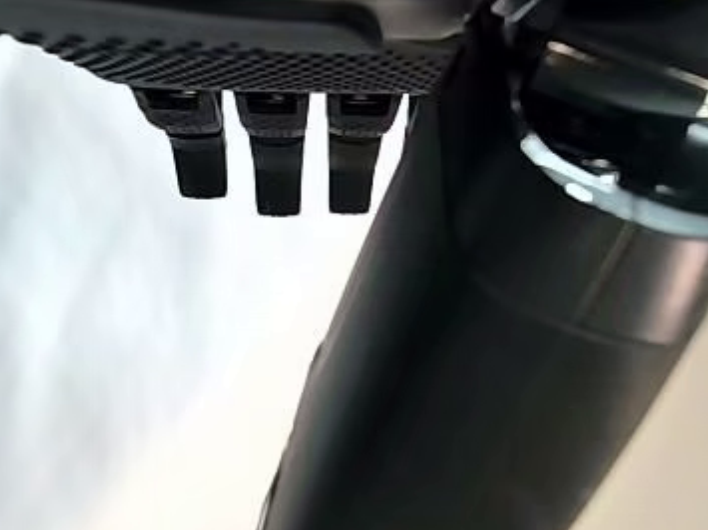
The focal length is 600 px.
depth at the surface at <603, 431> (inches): 2.7
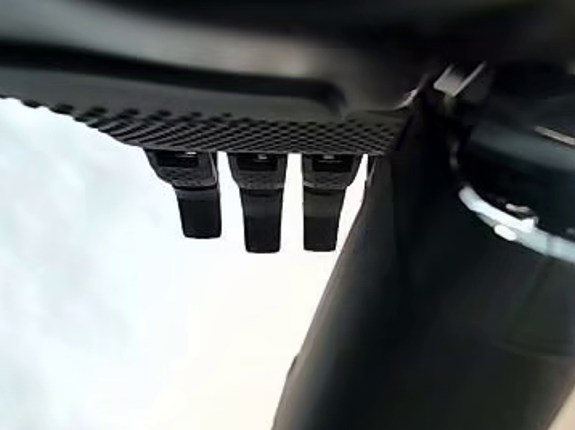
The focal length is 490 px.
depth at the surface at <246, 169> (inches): 5.6
